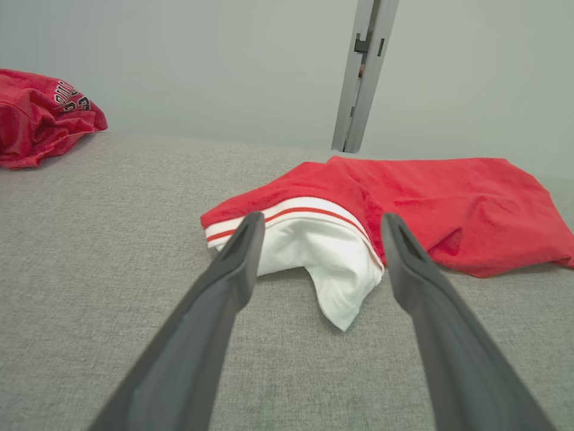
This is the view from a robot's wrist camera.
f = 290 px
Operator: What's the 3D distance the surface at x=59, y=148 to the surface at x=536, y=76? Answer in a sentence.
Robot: The segment joining the surface at x=59, y=148 and the surface at x=536, y=76 has a length of 94 cm.
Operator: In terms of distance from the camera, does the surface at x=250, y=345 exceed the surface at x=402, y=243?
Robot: yep
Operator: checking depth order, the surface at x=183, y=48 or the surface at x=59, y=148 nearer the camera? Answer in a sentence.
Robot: Looking at the surface at x=183, y=48 and the surface at x=59, y=148, what sits nearer the lens is the surface at x=59, y=148.
